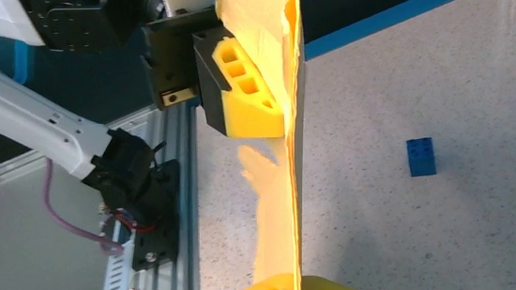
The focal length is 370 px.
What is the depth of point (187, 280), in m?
0.490
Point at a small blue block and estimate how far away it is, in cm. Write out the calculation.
Location: (419, 149)
Endpoints: (419, 139), (423, 176)
Size in pixels = √((423 − 419)² + (176 − 139)²) = 37 px
True size ≈ 4.8 cm
Distance = focal length × true size / size in pixels = 370 × 4.8 / 37 = 48.0 cm
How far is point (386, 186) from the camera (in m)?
0.484
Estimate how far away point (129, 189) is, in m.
0.486
